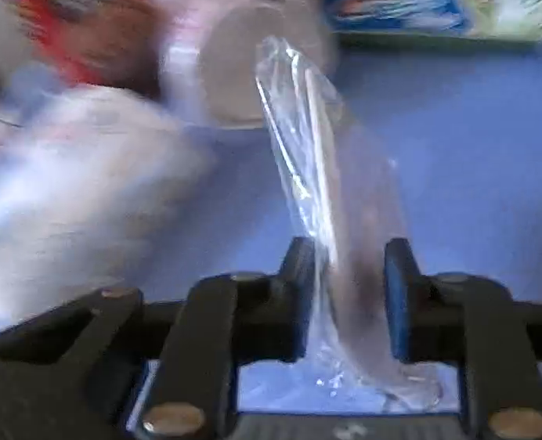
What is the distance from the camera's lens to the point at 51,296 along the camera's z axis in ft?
0.912

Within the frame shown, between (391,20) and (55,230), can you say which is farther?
(391,20)

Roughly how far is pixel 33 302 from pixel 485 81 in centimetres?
26.3

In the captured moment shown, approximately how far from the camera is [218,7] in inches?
12.57

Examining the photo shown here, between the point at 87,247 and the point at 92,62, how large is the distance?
173 millimetres

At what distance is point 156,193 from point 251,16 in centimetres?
11.4

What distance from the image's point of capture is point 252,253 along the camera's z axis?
0.290 metres

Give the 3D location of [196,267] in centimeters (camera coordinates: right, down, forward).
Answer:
(-3.8, 2.5, 30.0)

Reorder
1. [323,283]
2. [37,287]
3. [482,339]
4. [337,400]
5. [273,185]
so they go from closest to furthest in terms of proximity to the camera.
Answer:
[482,339]
[323,283]
[337,400]
[37,287]
[273,185]

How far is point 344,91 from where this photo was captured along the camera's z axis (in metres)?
0.343

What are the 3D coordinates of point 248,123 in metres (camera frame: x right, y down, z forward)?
(-0.014, -0.059, 0.356)

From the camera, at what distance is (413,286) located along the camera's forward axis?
0.100 metres

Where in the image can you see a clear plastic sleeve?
[336,183]

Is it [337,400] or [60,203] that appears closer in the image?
[337,400]

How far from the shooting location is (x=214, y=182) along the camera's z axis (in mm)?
338

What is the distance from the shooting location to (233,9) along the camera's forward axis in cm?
31.7

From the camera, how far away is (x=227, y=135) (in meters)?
0.361

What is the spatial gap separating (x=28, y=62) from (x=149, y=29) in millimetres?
342
